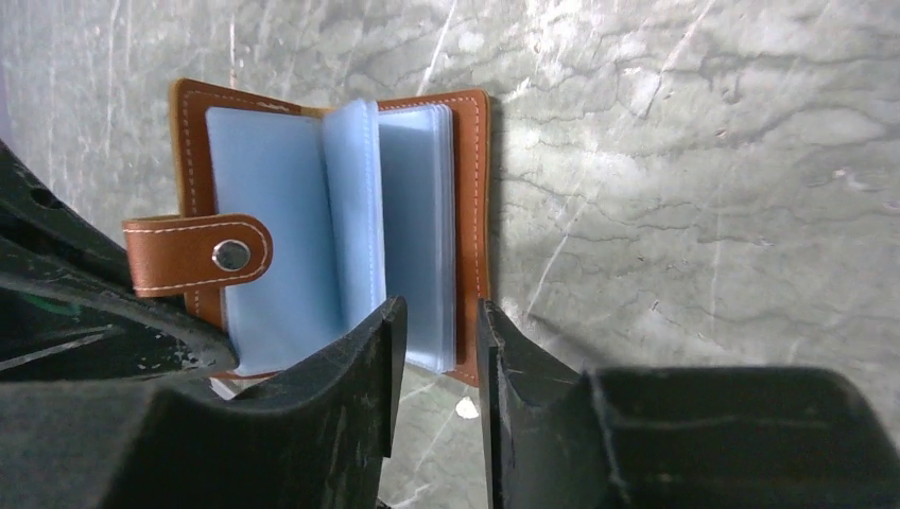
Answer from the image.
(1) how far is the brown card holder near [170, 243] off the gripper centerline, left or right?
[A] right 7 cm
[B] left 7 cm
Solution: B
